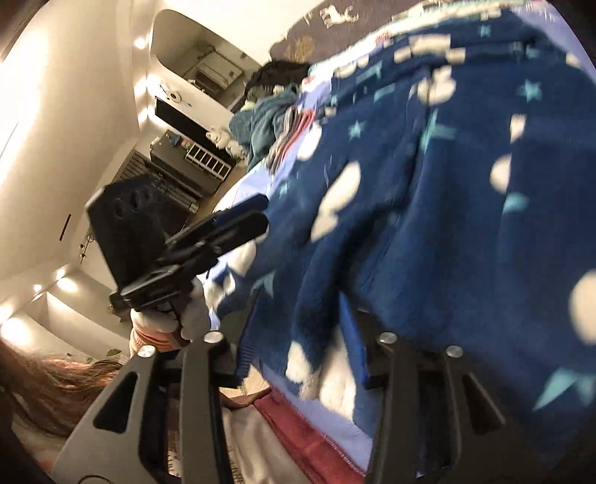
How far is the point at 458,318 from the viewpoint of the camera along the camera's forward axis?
8.3 centimetres

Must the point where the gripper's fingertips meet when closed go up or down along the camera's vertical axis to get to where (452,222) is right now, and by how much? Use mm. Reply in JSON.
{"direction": "up", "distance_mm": 45}

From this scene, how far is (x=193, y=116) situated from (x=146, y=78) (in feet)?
3.489

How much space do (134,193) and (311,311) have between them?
0.606 ft

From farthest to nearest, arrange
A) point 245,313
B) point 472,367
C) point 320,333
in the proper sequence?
point 320,333 > point 245,313 > point 472,367

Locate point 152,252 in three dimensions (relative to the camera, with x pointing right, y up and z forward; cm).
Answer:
(-13.4, -1.4, 17.8)

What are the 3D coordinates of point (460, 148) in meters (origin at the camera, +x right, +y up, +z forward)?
(0.115, 0.064, 0.125)

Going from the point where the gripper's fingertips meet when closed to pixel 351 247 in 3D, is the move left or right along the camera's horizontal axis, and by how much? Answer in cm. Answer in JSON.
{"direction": "right", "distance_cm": 3.2}

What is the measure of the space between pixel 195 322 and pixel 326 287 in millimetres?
146

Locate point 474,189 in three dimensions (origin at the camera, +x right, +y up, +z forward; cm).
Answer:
(10.4, 2.8, 10.6)

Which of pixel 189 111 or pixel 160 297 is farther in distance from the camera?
pixel 189 111

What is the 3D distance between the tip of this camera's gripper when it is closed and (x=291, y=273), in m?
0.054

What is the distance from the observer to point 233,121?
128.6cm

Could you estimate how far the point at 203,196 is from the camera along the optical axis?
14.369 feet

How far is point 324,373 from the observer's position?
11.3 centimetres

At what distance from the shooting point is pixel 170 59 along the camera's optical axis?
7.143ft

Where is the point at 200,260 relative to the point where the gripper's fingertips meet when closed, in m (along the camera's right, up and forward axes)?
(-0.070, 0.021, 0.021)

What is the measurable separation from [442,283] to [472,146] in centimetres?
10.3

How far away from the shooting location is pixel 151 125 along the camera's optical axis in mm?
3464

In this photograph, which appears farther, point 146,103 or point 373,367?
point 146,103

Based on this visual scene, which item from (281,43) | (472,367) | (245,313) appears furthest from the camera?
(281,43)

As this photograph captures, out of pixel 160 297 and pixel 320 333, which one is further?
pixel 160 297

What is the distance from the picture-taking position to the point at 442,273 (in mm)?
100

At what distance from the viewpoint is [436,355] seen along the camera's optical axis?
69 mm

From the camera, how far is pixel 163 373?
6.2 cm

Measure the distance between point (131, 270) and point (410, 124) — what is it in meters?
0.272

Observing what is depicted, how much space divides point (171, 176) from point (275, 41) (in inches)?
147.02
